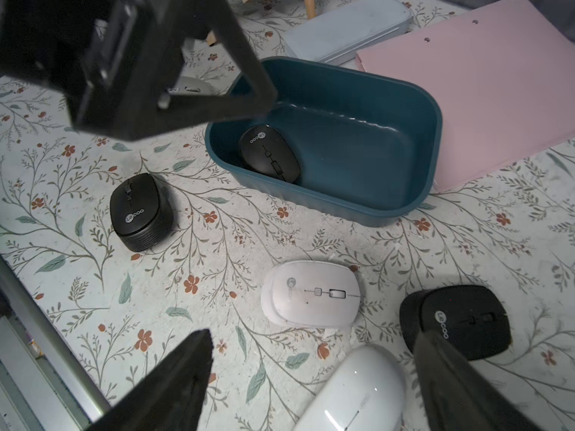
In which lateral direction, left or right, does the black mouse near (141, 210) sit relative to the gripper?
left
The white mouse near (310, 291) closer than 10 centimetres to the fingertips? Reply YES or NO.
NO
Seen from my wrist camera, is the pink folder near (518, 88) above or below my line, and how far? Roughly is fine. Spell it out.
six centimetres up
